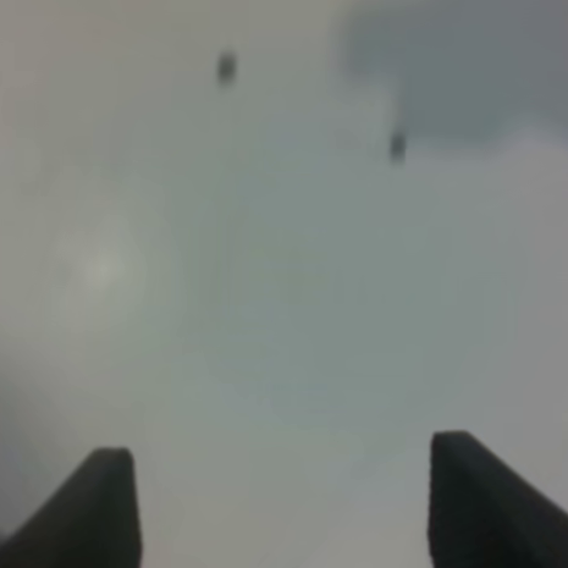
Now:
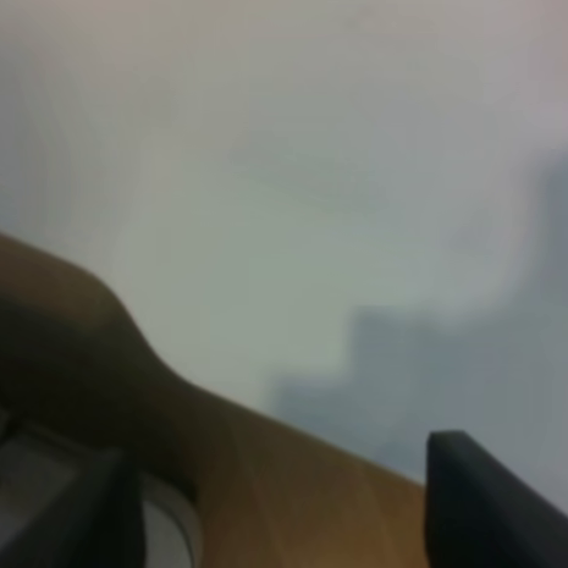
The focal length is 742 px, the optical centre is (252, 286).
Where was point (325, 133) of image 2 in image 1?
[275, 509]
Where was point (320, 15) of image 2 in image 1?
[275, 405]
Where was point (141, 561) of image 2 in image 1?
on the gripper
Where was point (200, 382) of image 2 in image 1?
out of view
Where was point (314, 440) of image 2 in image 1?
out of view
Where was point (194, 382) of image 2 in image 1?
out of view
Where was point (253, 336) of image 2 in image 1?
out of view
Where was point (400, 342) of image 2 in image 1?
out of view
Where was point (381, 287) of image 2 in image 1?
out of view
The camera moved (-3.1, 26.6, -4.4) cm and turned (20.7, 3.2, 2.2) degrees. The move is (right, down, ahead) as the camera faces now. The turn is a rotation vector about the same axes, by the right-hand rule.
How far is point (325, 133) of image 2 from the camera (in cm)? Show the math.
Match in image 1: (275, 509)
Lens distortion: small
With the camera's turn undone = (275, 509) rotated by (-20.7, -3.2, -2.2) degrees = (250, 853)
Shift in y = 853 − 133 = 720 px
Pixels from centre = 853 − 286 = 567 px
Depth = (focal length × move down − pixels from centre × move ahead) ÷ shift = (742 × 26.6 − 567 × (-4.4)) ÷ 720 = (19737.2 − (-2494.8)) ÷ 720 = 22232 ÷ 720 = 30.9 cm
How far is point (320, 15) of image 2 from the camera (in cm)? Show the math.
Match in image 1: (275, 405)
Lens distortion: small
With the camera's turn undone = (275, 405) rotated by (-20.7, -3.2, -2.2) degrees = (244, 711)
Shift in y = 711 − 15 = 696 px
Pixels from centre = 711 − 286 = 425 px
Depth = (focal length × move down − pixels from centre × move ahead) ÷ shift = (742 × 26.6 − 425 × (-4.4)) ÷ 696 = (19737.2 − (-1870)) ÷ 696 = 21607.2 ÷ 696 = 31.0 cm
